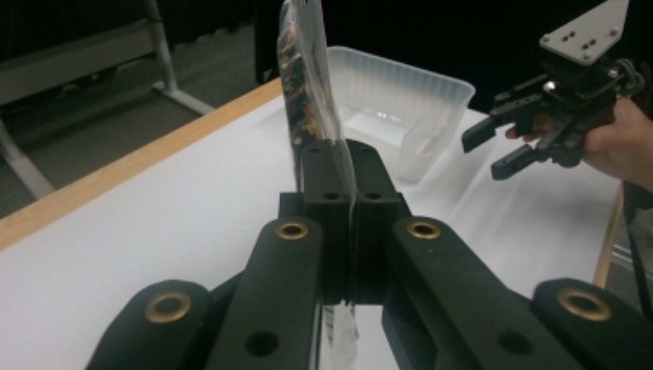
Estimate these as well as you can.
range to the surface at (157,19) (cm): 167.9
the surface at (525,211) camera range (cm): 47.1
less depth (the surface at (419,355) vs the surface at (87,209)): surface at (419,355)
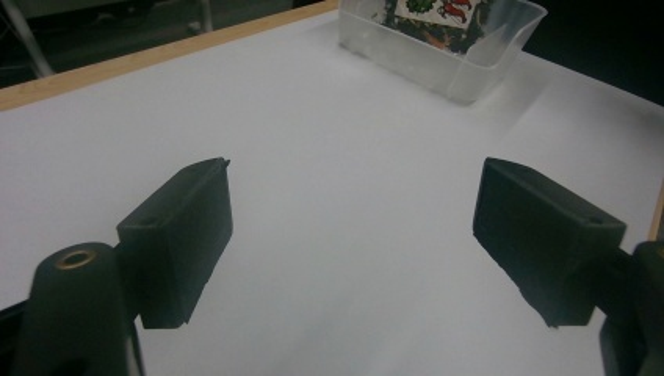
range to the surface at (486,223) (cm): 10.1
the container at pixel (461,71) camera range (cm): 39.2
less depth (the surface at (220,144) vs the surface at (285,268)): surface at (285,268)
